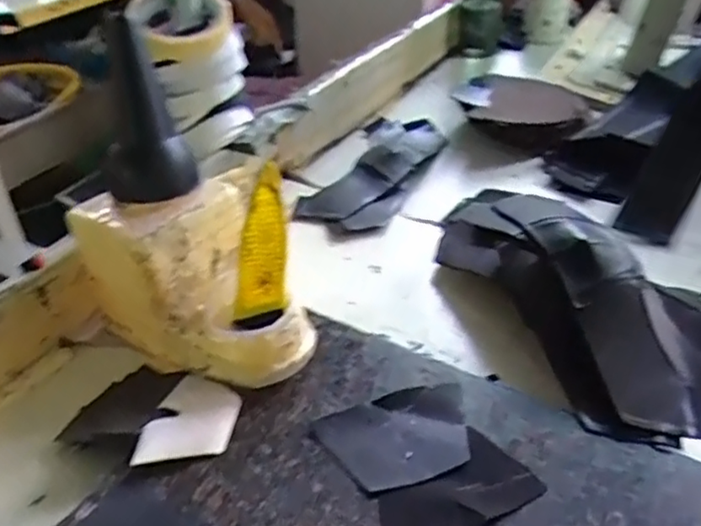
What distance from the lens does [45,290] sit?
54.0 centimetres

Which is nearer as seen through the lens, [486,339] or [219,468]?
[219,468]

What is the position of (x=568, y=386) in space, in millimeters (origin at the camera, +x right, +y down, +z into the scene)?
(162, 92, 477)

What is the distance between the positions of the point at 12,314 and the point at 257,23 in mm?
1893

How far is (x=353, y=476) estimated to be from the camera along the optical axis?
0.432 m

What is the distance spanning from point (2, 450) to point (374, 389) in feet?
0.922

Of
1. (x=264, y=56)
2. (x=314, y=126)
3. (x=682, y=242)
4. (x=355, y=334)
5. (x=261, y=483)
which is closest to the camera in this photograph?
(x=261, y=483)

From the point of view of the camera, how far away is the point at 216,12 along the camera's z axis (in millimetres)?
641

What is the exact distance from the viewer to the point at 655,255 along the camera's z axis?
0.648m

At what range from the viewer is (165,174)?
20.10 inches

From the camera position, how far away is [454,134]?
2.812 ft

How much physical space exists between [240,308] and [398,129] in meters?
0.462

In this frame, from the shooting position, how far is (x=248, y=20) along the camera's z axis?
2.210 metres

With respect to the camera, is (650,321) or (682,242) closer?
(650,321)

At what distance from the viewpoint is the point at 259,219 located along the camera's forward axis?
1.569 ft

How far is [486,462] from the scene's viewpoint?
1.435 feet

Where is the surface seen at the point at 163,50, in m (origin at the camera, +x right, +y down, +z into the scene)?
(-0.181, -0.206, 0.622)

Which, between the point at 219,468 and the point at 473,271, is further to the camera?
the point at 473,271

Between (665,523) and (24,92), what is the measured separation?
88.65 inches

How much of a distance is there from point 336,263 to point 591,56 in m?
0.613

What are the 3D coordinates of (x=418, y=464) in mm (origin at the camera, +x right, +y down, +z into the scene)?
(46, 137, 436)

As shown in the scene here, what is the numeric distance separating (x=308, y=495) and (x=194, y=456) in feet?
0.280

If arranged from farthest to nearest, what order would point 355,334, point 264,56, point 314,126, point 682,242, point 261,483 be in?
point 264,56
point 314,126
point 682,242
point 355,334
point 261,483
